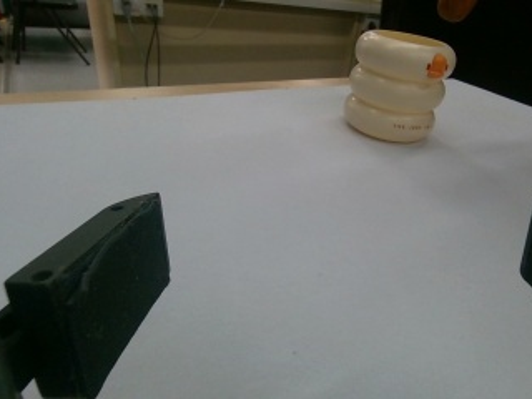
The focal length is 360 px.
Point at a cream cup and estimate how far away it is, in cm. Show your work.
Position in the image: (408, 57)
Opposite edges: (356, 46), (453, 66)
Size in the image = sqrt((453 - 356)^2 + (66 - 46)^2) = 99 px
Physical size ≈ 9.8 cm
Distance from the camera = focal length * physical size / size in the image = 360 * 9.8 / 99 = 35.6 cm
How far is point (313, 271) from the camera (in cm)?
20.8
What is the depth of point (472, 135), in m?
0.451
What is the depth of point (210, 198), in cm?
25.6
